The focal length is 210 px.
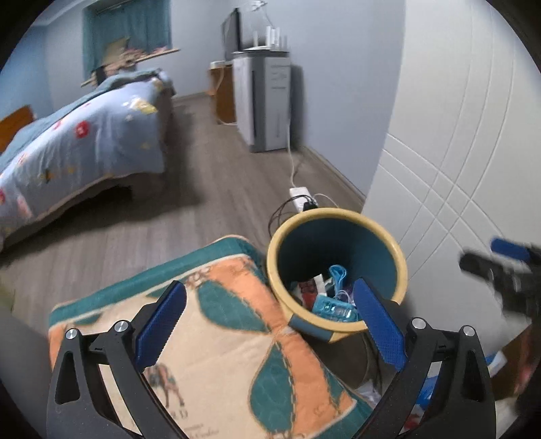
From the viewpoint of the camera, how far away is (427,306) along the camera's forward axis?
1.243 ft

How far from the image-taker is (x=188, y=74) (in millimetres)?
2351

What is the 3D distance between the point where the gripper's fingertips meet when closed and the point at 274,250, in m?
0.225

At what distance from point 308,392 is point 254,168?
0.998 m

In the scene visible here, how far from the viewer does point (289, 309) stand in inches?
11.18

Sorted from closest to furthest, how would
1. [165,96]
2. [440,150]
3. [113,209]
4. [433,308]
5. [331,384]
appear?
1. [331,384]
2. [440,150]
3. [433,308]
4. [113,209]
5. [165,96]

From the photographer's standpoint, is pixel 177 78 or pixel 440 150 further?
pixel 177 78

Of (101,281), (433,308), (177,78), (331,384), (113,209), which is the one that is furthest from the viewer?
(177,78)

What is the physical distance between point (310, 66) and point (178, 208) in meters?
0.929

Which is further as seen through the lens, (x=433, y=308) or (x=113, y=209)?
(x=113, y=209)

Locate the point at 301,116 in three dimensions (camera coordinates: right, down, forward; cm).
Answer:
(17.1, -60.3, 105.9)

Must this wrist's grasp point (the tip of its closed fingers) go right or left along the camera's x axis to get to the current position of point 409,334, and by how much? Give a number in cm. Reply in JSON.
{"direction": "right", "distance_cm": 5.4}

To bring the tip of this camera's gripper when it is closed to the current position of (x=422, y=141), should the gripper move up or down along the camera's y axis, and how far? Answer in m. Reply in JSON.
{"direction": "up", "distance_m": 0.204}

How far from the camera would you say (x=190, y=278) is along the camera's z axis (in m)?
0.333

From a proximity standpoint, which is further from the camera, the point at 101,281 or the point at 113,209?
the point at 113,209

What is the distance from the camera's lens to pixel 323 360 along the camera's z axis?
434mm

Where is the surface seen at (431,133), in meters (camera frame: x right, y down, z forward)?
(0.320, -0.178, 0.294)

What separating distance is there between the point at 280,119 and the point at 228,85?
671mm

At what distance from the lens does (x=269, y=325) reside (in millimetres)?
283

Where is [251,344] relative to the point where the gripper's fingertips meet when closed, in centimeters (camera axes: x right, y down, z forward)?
(-2.8, 14.1, 13.2)

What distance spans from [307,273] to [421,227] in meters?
0.301

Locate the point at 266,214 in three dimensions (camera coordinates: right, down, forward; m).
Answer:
(-0.016, -0.033, 0.809)

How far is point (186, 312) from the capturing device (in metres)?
0.299

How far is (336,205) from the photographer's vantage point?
84.8cm

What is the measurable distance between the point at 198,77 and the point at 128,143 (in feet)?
8.810

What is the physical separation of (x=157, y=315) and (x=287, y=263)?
1.195ft

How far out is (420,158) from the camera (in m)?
0.345
